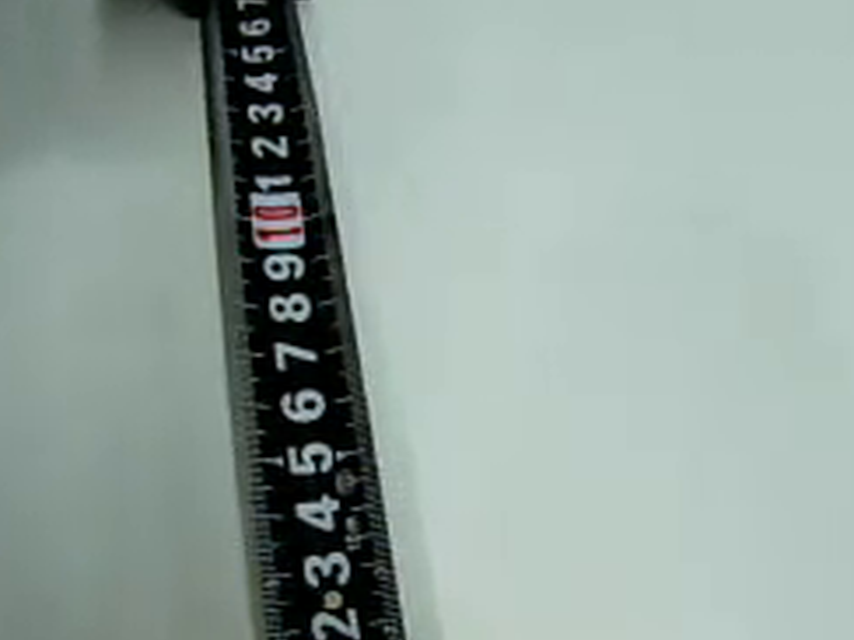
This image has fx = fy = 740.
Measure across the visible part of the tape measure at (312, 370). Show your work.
Actual span ≈ 2.3 cm
Opposite edges: (231, 383), (359, 363)
Span in pixels = √((359 − 231)² + (383 − 363)²) = 130 px
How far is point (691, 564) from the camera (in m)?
0.127
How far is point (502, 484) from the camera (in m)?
0.136
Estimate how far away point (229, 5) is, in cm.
16.8
